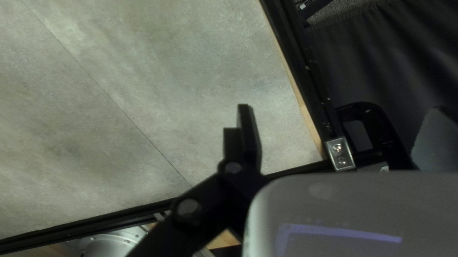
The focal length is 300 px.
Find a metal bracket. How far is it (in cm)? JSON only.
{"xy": [339, 153], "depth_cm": 29.1}
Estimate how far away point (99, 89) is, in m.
0.283
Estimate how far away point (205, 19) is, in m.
0.228
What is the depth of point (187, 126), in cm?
30.2
